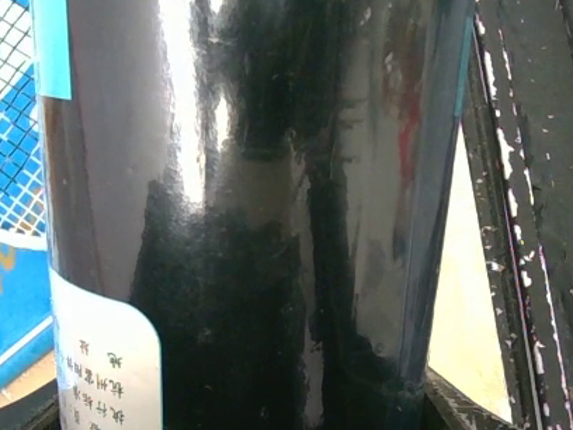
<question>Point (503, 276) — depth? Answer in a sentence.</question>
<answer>In camera coordinates, point (503, 276) has a depth of 0.270 m.</answer>
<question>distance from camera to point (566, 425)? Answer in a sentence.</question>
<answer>The estimated depth of point (566, 425) from the camera is 0.246 m.</answer>
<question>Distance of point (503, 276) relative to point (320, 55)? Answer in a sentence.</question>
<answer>Measured point to point, point (320, 55) and point (503, 276) are 0.224 m apart.</answer>
